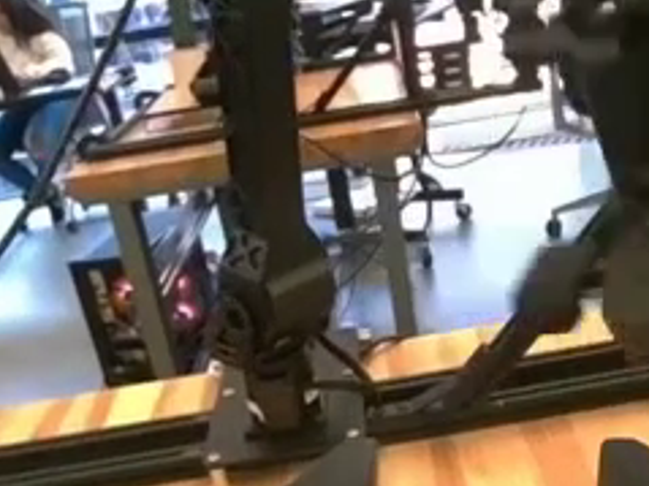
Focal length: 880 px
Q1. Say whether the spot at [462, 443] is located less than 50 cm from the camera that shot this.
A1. nope

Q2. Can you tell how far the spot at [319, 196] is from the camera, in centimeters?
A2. 364.9 cm

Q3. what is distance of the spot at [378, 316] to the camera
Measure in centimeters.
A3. 272.5 cm

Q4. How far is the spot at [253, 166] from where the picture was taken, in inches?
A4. 23.3 in

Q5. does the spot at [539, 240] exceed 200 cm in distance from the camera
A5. yep

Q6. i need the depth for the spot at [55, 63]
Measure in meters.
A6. 4.258 m

